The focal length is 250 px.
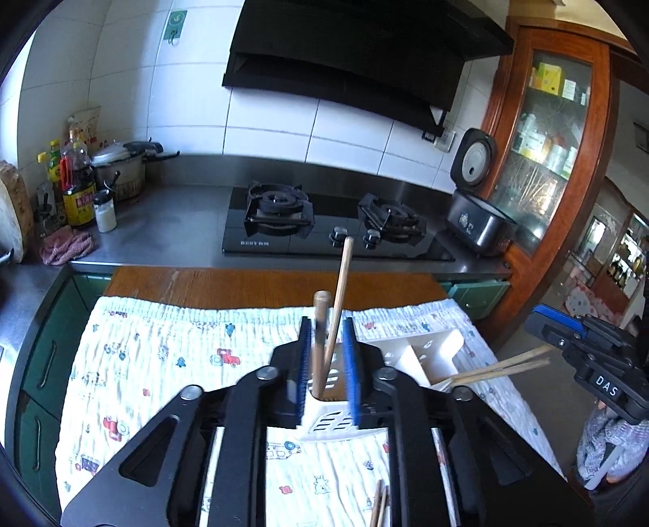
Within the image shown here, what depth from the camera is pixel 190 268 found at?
1.530 feet

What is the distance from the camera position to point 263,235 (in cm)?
64.6

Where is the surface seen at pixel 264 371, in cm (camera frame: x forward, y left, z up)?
(7.2, 2.0, -3.4)

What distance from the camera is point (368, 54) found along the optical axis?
0.641 m

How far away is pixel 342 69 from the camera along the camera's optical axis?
665 mm

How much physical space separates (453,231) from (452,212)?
82mm

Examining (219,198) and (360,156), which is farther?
(360,156)

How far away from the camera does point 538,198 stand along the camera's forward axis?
2.651 feet

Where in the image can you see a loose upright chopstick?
(321, 345)

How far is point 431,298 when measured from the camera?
1.867 ft

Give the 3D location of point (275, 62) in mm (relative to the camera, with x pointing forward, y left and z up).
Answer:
(634, 176, 675)

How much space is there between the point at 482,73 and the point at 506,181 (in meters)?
0.584

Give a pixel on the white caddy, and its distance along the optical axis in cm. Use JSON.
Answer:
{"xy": [410, 357], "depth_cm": 25.8}

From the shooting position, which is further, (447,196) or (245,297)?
(447,196)

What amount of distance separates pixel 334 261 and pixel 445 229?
67.4 cm

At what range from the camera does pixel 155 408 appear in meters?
0.225

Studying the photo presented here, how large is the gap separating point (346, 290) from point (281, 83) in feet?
2.330

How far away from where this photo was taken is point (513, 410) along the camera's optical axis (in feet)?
1.025

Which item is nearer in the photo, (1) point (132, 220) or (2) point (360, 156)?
(1) point (132, 220)
